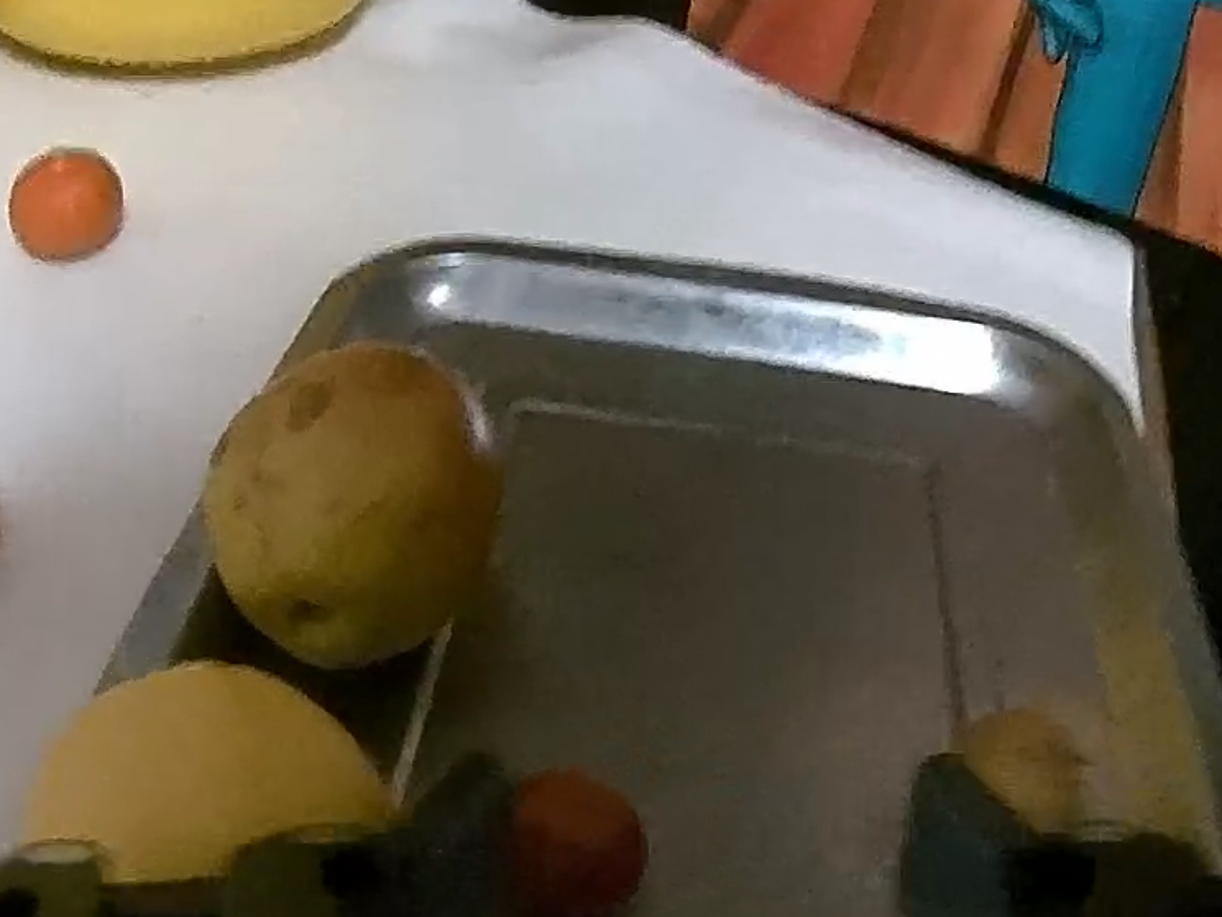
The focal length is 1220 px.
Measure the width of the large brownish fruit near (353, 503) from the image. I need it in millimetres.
About 53 mm, judging by the image.
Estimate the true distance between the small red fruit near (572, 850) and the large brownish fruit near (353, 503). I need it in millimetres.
Around 64 mm, point to point.
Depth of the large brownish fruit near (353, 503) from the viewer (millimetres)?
187 mm from the camera.
